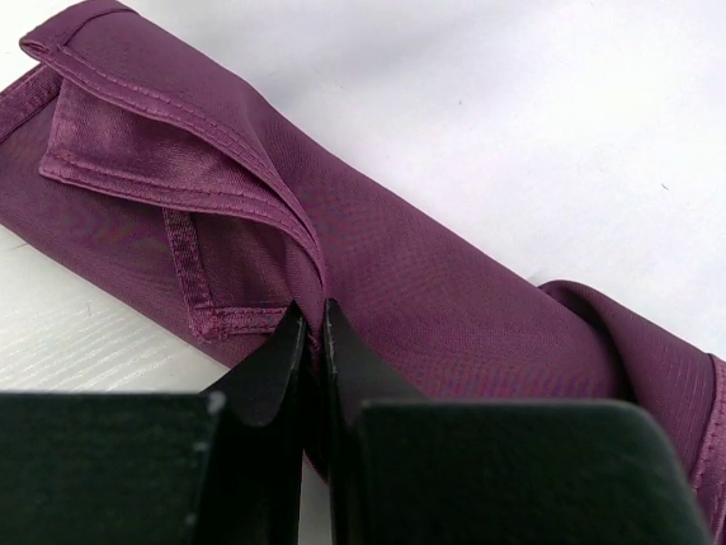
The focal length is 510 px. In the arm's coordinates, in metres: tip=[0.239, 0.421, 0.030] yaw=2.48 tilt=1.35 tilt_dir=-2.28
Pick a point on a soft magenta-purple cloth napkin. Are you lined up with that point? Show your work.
Soft magenta-purple cloth napkin: pixel (130, 158)
Going straight down, the gripper lands at: (310, 323)
Error right in the picture ≈ -0.057 m
Error up in the picture ≈ 0.044 m
Picture right, in the arm's axes = (cos(yaw), sin(yaw)) = (cos(2.48), sin(2.48)) = (-0.789, 0.614)
Picture up, in the arm's axes = (-sin(yaw), cos(yaw)) = (-0.614, -0.789)
Move = error right × picture right + error up × picture up = -0.057 × (-0.789, 0.614) + 0.044 × (-0.614, -0.789) = (0.018, -0.070) m
Goal = tip + move = (0.239, 0.421) + (0.018, -0.070) = (0.257, 0.351) m
Length of the move = √(0.018² + (-0.070)²) = 0.072 m
Lined up (within 0.02 m)? 0.072 ≥ 0.02, so no
